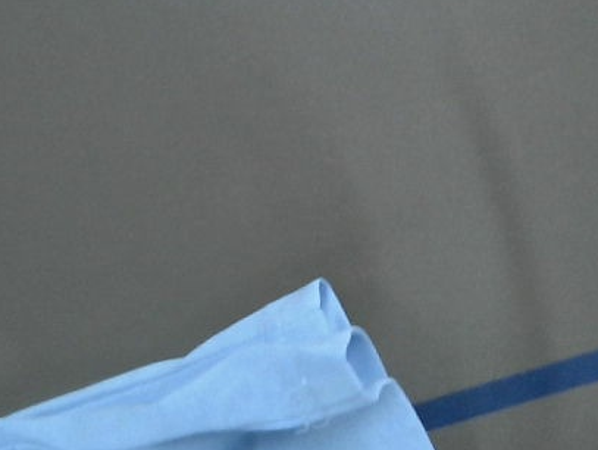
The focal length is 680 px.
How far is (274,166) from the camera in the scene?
8.20 inches

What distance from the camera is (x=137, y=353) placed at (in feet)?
0.700

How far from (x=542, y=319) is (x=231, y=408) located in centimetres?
9.8

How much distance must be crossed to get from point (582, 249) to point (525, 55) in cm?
6.1

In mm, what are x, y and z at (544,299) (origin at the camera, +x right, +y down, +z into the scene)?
(74, 22, 214)

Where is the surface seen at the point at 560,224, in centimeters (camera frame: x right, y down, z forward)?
(7.9, 0.0, 21.2)

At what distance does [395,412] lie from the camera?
8.13 inches

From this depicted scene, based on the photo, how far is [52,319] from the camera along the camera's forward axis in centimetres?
21.3

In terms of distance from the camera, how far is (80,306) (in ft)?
0.697

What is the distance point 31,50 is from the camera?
20.5 cm

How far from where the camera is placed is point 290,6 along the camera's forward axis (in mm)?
204

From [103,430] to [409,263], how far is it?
0.106 meters

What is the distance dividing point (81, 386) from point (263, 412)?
0.059m

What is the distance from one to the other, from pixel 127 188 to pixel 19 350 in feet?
0.205

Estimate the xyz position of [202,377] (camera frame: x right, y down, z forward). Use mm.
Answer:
(-29, 46, 207)

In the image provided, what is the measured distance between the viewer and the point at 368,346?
205 mm

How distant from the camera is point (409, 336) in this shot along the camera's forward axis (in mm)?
213

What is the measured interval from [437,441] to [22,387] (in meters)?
0.132
